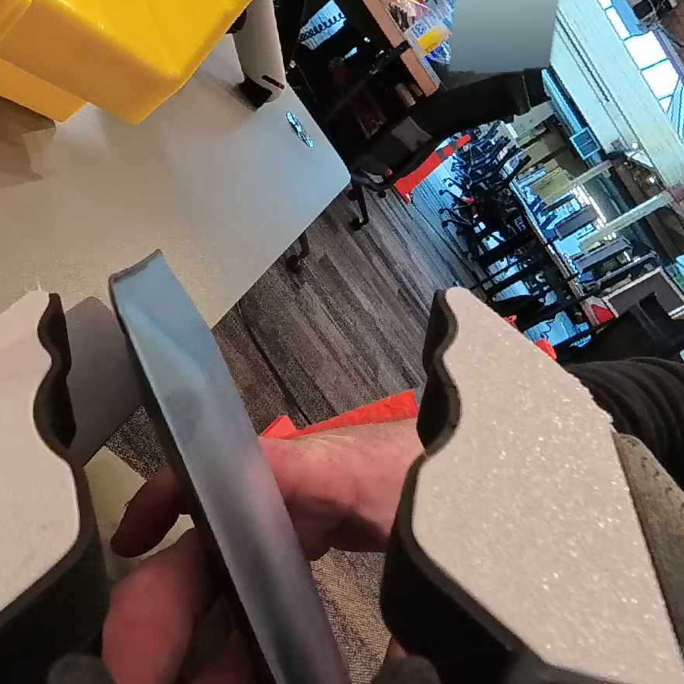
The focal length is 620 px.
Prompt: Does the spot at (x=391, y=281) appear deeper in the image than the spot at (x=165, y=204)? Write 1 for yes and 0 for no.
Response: 1

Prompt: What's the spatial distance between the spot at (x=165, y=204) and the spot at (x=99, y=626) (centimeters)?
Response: 21.9 cm.

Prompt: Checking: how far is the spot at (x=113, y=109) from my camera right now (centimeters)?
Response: 20.5 cm.

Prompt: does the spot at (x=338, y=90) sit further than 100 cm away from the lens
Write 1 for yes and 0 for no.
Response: 1

